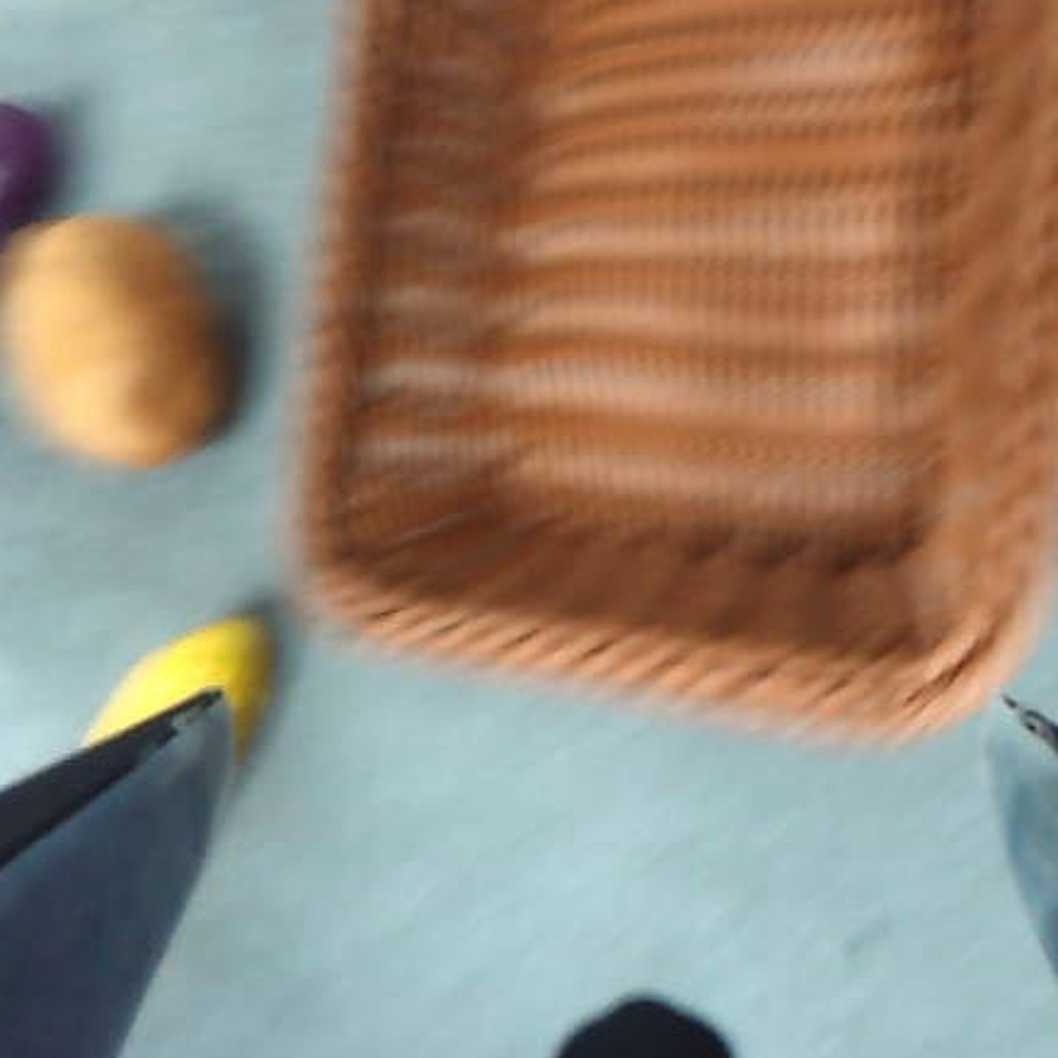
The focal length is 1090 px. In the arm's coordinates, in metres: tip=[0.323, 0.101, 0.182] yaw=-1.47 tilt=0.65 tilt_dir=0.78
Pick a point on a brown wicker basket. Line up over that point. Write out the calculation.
Brown wicker basket: pixel (696, 354)
Where the gripper would land: (854, 689)
Error right in the picture ~ -0.052 m
Error up in the picture ~ 0.089 m
Picture right, in the arm's axes = (cos(yaw), sin(yaw)) = (cos(-1.47), sin(-1.47)) = (0.101, -0.995)
Picture up, in the arm's axes = (-sin(yaw), cos(yaw)) = (0.995, 0.101)
Move = error right * picture right + error up * picture up = -0.052 * (0.101, -0.995) + 0.089 * (0.995, 0.101) = (0.083, 0.061) m
New position = tip + move = (0.323, 0.101) + (0.083, 0.061) = (0.406, 0.162) m
Length of the move = sqrt(0.083**2 + 0.061**2) = 0.103 m
Already lined up (within 0.02 m)? 0.103 >= 0.02, so no
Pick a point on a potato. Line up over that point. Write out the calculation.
Potato: pixel (105, 332)
Where the gripper would land: (854, 689)
Error right in the picture ~ -0.237 m
Error up in the picture ~ 0.104 m
Picture right, in the arm's axes = (cos(yaw), sin(yaw)) = (cos(-1.47), sin(-1.47)) = (0.101, -0.995)
Picture up, in the arm's axes = (-sin(yaw), cos(yaw)) = (0.995, 0.101)
Move = error right * picture right + error up * picture up = -0.237 * (0.101, -0.995) + 0.104 * (0.995, 0.101) = (0.080, 0.246) m
New position = tip + move = (0.323, 0.101) + (0.080, 0.246) = (0.403, 0.347) m
Length of the move = sqrt(0.080**2 + 0.246**2) = 0.259 m
Already lined up (within 0.02 m)? 0.259 >= 0.02, so no
